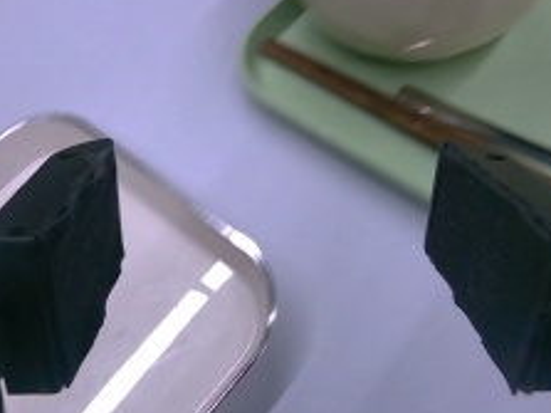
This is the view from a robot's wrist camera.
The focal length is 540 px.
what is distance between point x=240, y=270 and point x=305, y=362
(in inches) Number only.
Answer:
1.6
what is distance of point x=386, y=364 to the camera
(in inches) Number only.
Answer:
7.1
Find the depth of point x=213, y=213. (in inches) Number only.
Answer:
8.5
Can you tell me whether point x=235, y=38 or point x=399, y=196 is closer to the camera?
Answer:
point x=399, y=196
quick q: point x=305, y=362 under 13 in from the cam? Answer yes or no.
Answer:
Yes
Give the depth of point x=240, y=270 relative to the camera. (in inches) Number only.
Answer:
7.9
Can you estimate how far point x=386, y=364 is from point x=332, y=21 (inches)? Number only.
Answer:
5.0
